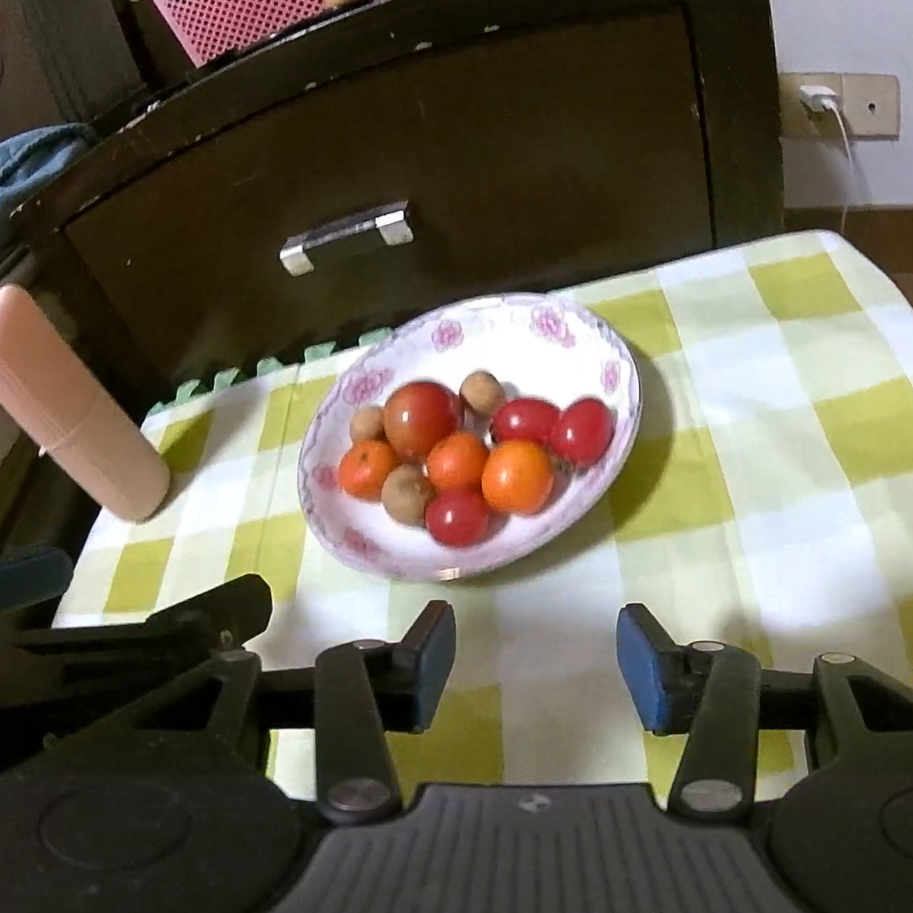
Hit the green-and-white checked cloth @ (810, 442) sideways toward the farthest side edge of the frame. Which way is that, right or left?
Answer:
left
Ranking the objects by how close they appear to the image's bottom edge, closest first, does the metal handle @ (345, 237) rank above the pink ribbed cylinder @ (66, 400)?
Answer:
no
Suppose the picture is mirrored left-to-right. Is the pink ribbed cylinder @ (66, 400) then to the right or left of the metal handle @ (345, 237)?
Answer:
right
If I tell you to grab whichever is farther left in the image, which do you take, the metal handle @ (345, 237) or the pink ribbed cylinder @ (66, 400)?
Answer:
the pink ribbed cylinder
